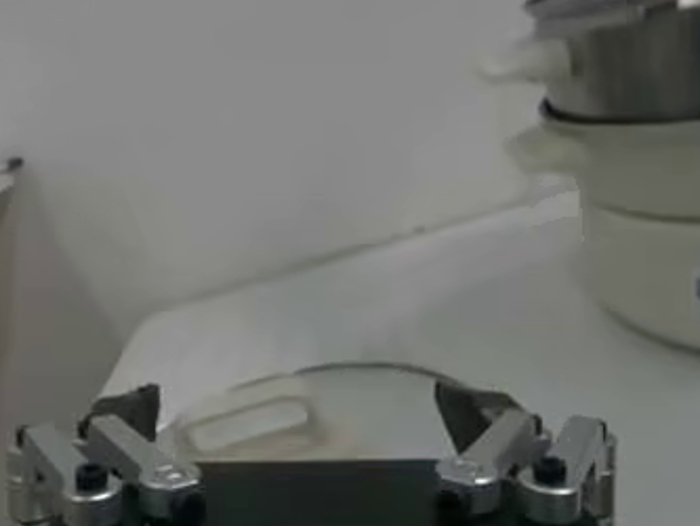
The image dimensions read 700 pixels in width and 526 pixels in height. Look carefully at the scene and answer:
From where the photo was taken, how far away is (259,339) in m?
0.633

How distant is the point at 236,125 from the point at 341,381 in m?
0.350

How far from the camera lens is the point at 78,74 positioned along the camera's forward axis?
2.372 ft

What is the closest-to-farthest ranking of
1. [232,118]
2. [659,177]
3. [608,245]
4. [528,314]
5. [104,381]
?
[659,177]
[608,245]
[528,314]
[232,118]
[104,381]

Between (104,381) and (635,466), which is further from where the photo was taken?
(104,381)

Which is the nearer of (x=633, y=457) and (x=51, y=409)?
(x=633, y=457)

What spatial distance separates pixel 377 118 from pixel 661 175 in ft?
1.301

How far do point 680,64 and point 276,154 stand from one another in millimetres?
471

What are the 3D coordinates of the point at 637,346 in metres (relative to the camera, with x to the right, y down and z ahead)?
(0.179, 0.052, 0.464)

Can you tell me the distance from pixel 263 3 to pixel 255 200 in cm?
21.3

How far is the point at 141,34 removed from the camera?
0.712m

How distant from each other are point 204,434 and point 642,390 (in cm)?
26.3

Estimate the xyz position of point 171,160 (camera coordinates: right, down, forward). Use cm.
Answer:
(-20.3, -11.5, 75.7)

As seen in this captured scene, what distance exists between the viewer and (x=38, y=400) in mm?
847

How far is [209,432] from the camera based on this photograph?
44.0cm

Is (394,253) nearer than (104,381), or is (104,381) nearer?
(394,253)

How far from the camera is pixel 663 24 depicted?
354 mm

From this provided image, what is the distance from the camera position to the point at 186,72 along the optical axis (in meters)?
0.727

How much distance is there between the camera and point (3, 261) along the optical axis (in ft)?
2.584

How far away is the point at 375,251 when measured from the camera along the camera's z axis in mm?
770

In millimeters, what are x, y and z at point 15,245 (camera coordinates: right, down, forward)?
(-401, -21, 782)

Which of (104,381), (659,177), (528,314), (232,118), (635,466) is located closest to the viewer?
(635,466)

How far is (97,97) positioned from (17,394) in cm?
39.7
